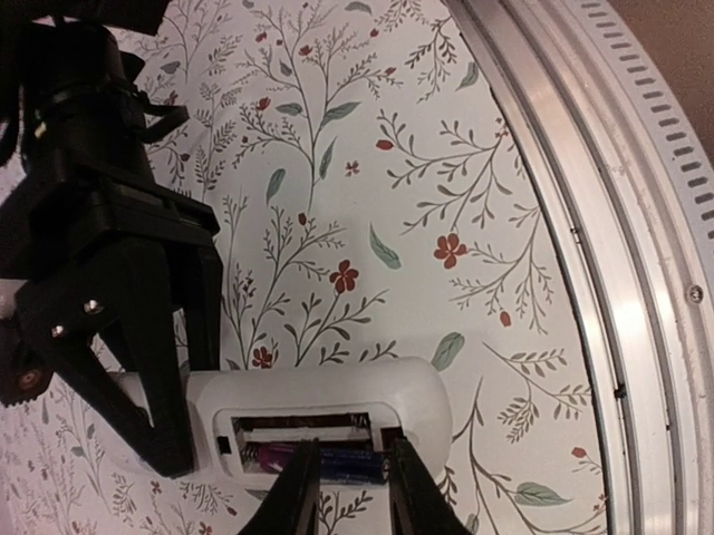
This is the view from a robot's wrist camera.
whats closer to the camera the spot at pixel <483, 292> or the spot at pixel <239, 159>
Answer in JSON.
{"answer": "spot at pixel <483, 292>"}

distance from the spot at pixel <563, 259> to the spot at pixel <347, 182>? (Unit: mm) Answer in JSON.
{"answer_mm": 137}

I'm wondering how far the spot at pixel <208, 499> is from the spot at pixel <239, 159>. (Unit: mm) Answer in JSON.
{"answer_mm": 251}

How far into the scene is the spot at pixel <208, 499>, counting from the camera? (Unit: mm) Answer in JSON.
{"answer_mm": 222}

